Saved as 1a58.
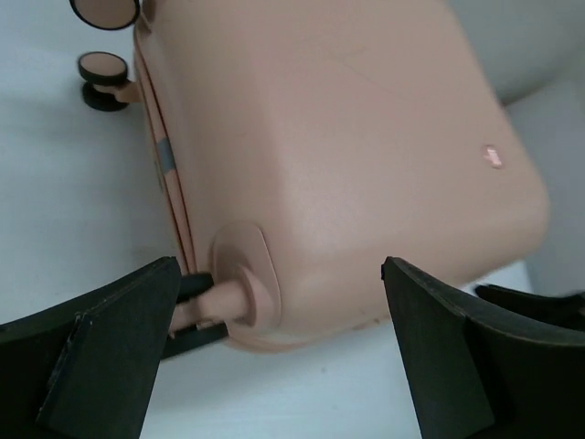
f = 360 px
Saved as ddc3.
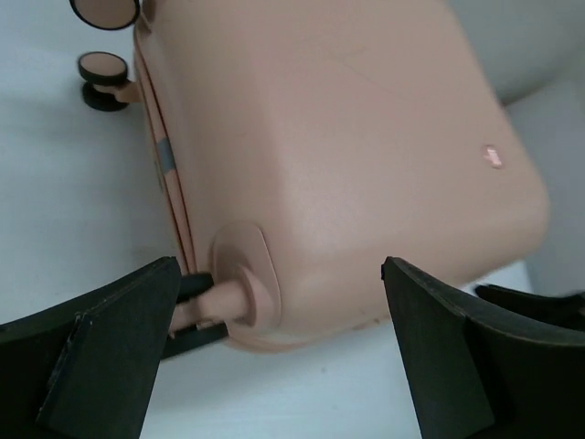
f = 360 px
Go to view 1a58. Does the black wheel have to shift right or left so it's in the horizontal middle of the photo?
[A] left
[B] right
B
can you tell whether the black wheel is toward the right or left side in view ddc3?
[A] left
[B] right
A
